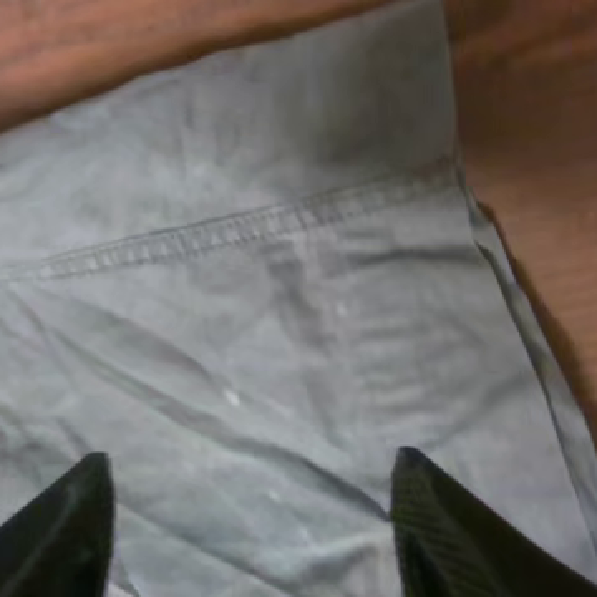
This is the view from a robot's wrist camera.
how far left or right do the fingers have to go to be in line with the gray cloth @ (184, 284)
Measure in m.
0.027 meters left.
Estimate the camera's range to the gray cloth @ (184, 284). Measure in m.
0.220 meters.
